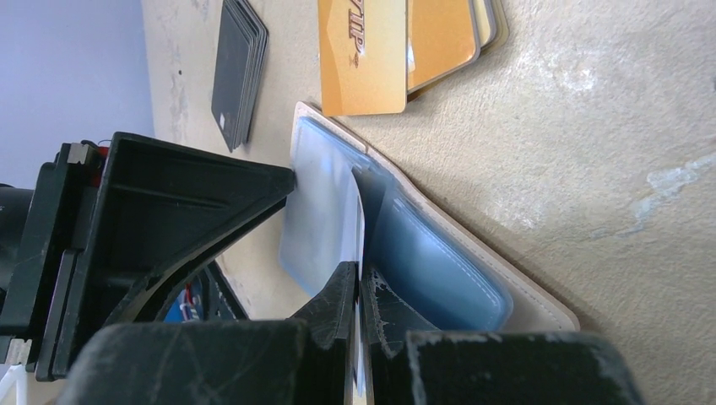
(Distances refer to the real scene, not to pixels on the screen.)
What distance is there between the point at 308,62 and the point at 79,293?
0.14m

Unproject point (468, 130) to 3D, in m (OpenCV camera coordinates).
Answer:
(0.033, -0.025, 0.116)

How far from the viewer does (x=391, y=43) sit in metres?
0.12

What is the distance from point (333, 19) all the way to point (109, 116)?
2.135 ft

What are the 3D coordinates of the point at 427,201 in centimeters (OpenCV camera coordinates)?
(2.3, -0.2, 13.2)

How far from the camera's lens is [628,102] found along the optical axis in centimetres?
8.1

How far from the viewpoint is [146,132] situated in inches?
26.49

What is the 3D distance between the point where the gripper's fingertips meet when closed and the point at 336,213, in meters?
0.04

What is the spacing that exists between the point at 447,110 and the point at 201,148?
0.33m

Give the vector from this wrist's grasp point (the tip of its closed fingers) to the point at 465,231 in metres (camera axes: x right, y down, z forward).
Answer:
(0.035, -0.018, -0.027)

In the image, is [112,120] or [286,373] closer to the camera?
[286,373]

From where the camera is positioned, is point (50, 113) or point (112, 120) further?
point (112, 120)

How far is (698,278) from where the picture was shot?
0.249 ft

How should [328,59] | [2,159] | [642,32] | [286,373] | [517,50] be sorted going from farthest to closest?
[2,159]
[328,59]
[517,50]
[642,32]
[286,373]

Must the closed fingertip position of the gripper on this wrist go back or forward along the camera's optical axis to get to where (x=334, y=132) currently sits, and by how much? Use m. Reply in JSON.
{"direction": "forward", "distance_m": 0.022}

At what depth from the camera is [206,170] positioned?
176mm

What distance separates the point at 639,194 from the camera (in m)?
0.08

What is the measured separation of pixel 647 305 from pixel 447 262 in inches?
2.15

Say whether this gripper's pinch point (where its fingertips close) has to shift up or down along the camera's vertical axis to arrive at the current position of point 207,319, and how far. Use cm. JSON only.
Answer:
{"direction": "down", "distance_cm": 11.0}

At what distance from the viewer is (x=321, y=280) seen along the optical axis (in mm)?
198

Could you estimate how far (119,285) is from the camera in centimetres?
15.1

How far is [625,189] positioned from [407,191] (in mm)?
70

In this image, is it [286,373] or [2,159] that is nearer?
[286,373]

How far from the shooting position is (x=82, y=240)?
0.15 metres

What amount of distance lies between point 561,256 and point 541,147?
0.099 feet

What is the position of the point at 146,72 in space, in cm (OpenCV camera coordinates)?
(-38.2, -23.7, 63.4)

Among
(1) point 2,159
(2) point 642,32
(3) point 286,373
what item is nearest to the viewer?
(3) point 286,373
